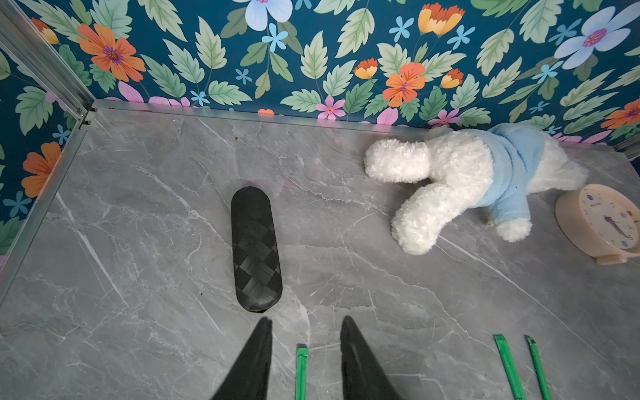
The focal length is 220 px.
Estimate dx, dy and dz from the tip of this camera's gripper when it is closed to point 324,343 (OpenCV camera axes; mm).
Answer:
(19, 125, 199)

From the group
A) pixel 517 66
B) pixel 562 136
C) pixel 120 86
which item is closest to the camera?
pixel 517 66

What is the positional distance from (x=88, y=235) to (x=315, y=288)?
1.075 ft

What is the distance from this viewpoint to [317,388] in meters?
0.275

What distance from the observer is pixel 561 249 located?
0.393 metres

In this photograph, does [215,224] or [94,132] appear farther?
[94,132]

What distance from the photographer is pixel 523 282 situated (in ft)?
1.181

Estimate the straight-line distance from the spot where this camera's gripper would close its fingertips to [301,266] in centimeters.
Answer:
24.0

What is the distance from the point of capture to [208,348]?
0.914ft

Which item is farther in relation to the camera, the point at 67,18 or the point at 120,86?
the point at 120,86

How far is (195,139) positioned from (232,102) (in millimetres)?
96

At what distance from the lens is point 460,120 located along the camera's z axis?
1.535 ft

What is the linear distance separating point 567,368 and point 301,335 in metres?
0.379

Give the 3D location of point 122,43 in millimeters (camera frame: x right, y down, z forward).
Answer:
(-280, -222, 334)

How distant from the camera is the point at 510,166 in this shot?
0.316m

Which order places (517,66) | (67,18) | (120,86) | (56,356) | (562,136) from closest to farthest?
(56,356) → (67,18) → (517,66) → (120,86) → (562,136)

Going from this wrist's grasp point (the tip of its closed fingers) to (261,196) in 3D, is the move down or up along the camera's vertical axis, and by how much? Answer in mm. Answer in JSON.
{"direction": "up", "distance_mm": 57}

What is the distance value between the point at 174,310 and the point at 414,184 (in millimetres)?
420

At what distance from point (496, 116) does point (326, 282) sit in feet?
1.553

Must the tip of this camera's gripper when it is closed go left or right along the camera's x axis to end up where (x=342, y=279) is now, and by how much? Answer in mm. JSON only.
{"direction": "right", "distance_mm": 48}

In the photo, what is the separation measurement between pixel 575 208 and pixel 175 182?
0.691 meters

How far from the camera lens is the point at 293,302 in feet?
1.018

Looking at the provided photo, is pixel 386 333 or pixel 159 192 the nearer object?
pixel 386 333

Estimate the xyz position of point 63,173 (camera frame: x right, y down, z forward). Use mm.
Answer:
(-383, -41, 348)

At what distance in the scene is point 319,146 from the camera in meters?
0.424

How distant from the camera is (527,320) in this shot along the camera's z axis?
0.336 meters

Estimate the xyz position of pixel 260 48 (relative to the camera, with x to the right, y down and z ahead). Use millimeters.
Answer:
(-75, -218, 342)
